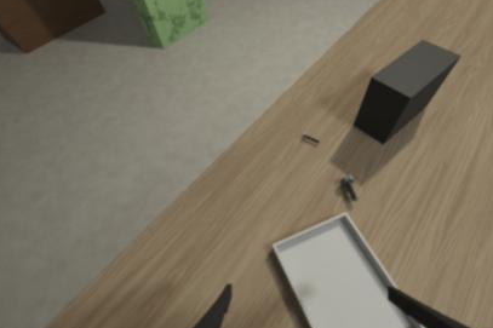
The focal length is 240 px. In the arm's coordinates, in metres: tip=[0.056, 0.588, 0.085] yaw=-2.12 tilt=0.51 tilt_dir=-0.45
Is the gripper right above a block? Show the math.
Block: pixel (402, 88)
Where the gripper would land: (301, 300)
Gap right in the image ≈ 0.107 m
Gap up in the image ≈ 0.189 m
Image right, in the arm's axes = (cos(yaw), sin(yaw)) = (cos(-2.12), sin(-2.12)) = (-0.522, -0.853)
Image up, in the arm's axes = (-sin(yaw), cos(yaw)) = (0.853, -0.522)
Move = gap right * image right + gap up * image up = 0.107 * (-0.522, -0.853) + 0.189 * (0.853, -0.522) = (0.105, -0.190) m
New position = tip + move = (0.056, 0.588) + (0.105, -0.190) = (0.161, 0.398) m
Distance to move = sqrt(0.105^2 + (-0.190)^2) = 0.217 m
Lined up (within 0.02 m)? 0.217 >= 0.02, so no
